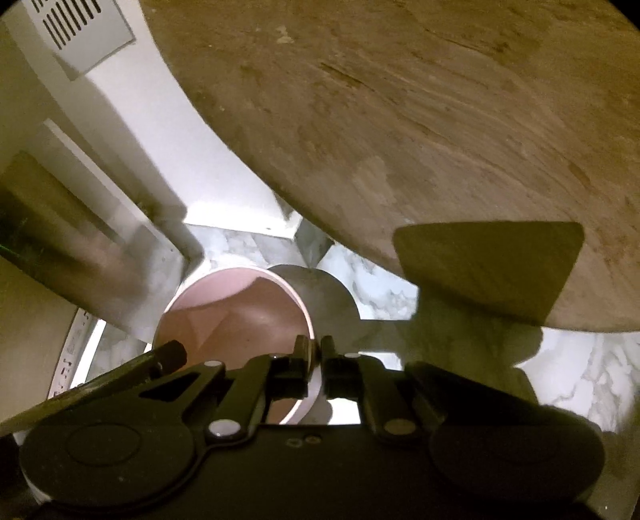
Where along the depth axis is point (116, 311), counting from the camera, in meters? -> It's 0.203 meters away.
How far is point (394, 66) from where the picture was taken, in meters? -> 0.063 meters or so.
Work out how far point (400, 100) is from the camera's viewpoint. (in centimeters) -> It's about 7.3 centimeters away.
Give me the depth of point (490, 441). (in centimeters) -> It's roughly 4.7 centimeters from the lens.
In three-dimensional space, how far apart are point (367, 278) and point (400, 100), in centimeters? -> ~16.4 centimeters
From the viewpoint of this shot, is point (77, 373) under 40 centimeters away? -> Yes
